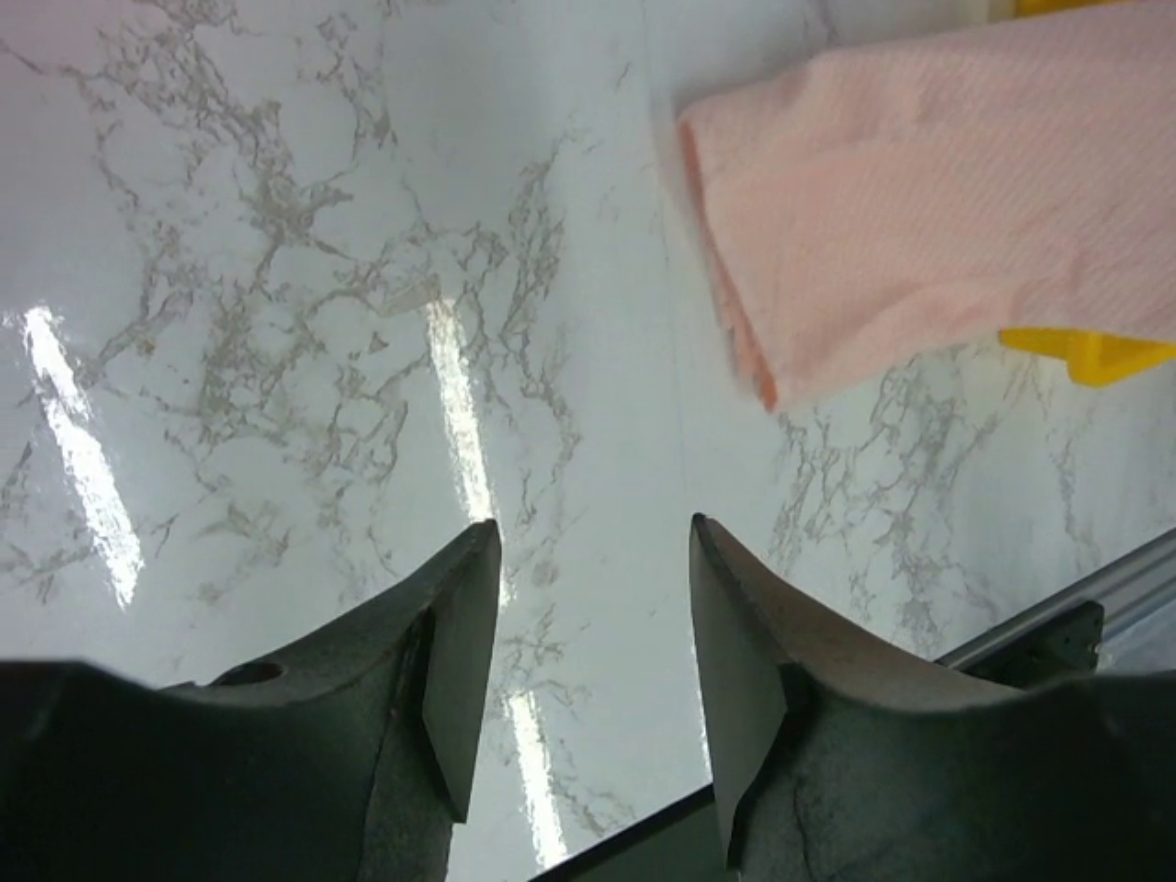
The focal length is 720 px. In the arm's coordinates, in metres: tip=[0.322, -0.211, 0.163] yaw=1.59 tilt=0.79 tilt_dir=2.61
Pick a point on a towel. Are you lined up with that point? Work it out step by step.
Towel: pixel (908, 197)
Spot straight below the gripper: (414, 415)
Error right in the image ≈ 0.202 m
Error up in the image ≈ 0.084 m
Image right, in the arm's axes = (cos(yaw), sin(yaw)) = (cos(1.59), sin(1.59)) = (-0.019, 1.000)
Image up, in the arm's axes = (-sin(yaw), cos(yaw)) = (-1.000, -0.019)
Move = error right × image right + error up × image up = 0.202 × (-0.019, 1.000) + 0.084 × (-1.000, -0.019) = (-0.088, 0.200) m
Goal = tip + move = (0.322, -0.211) + (-0.088, 0.200) = (0.234, -0.011) m
Distance to move = √((-0.088)² + 0.200²) = 0.219 m
Lined up (within 0.02 m)? 0.219 ≥ 0.02, so no
